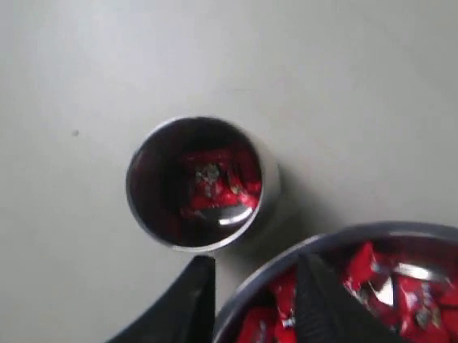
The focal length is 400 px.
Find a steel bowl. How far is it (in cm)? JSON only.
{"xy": [157, 186], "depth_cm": 20.6}
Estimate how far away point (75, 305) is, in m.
0.269
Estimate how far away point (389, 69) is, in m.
0.248
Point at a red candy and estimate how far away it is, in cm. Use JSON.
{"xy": [254, 341], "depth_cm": 22.7}
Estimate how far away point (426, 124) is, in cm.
24.3
